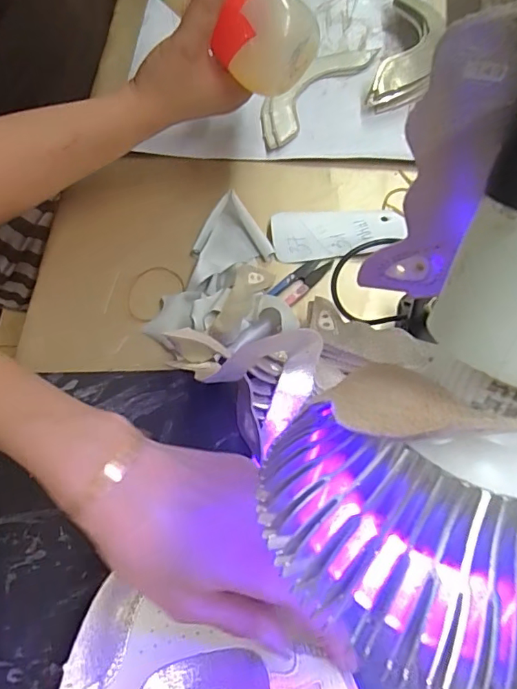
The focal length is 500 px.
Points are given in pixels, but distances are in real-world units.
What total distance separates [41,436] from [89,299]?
6.97 inches

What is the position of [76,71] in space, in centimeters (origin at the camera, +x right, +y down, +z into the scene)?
(-18.3, -27.6, 46.7)

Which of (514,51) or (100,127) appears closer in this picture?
(514,51)

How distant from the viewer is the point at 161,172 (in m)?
0.44

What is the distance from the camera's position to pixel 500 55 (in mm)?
90

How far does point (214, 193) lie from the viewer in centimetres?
42.0

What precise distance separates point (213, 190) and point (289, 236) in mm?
84

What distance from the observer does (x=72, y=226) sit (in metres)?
0.41

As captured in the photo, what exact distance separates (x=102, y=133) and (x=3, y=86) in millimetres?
140

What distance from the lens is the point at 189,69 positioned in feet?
1.12

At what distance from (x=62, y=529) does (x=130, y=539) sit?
0.330ft

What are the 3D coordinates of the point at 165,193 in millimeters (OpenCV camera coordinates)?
(-83, -134, 425)

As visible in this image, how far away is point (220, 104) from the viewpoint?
381 millimetres

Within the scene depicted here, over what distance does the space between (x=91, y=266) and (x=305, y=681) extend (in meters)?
0.31

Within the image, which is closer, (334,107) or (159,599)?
(159,599)

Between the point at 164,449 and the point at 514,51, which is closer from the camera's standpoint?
the point at 514,51

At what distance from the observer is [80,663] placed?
25.5 centimetres

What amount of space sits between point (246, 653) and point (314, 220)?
29.0cm

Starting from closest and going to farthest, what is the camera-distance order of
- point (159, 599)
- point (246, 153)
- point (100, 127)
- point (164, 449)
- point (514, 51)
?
point (514, 51)
point (159, 599)
point (164, 449)
point (100, 127)
point (246, 153)

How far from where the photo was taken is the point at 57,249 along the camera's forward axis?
39.9 cm

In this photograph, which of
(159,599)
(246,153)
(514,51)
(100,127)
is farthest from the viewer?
(246,153)

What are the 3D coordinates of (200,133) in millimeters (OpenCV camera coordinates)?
(-55, -200, 449)

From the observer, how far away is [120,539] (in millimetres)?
219
